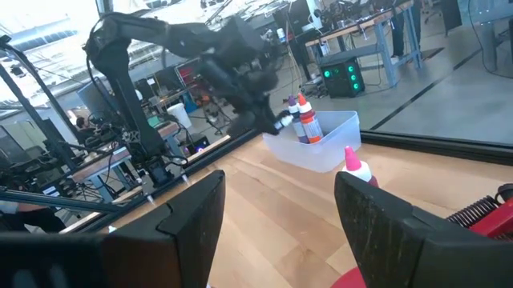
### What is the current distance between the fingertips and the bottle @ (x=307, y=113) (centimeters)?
41.4cm.

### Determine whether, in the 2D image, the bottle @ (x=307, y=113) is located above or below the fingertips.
Above.

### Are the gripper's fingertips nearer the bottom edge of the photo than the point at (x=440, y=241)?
No.

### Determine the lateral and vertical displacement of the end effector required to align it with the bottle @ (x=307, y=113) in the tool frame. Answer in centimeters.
Right by 8.9cm, down by 6.9cm.

